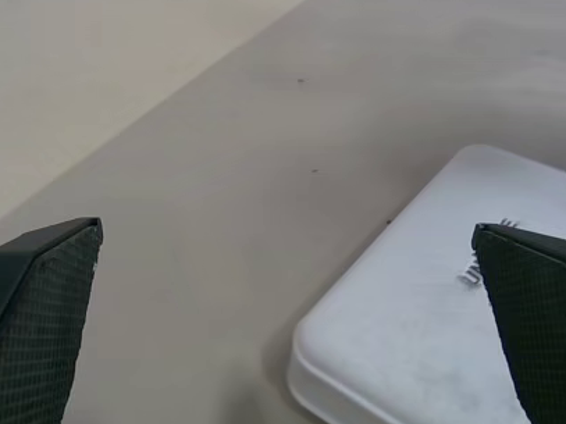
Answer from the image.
Any idea how far the point at 7,210 is from the point at 245,342 in cm? -> Roughly 15 centimeters.
Any idea how far the point at 106,164 is from the point at 462,203 in cm? -> Roughly 19 centimeters.
Any idea how far the point at 427,281 is from the point at 327,321 in cm? -> Roughly 5 centimeters.
Depth reading at the point at 288,4 in cm? -> Maybe 54 centimeters.
What is the distance between the camera and the point at 327,321 in cm? -> About 19 centimeters from the camera.
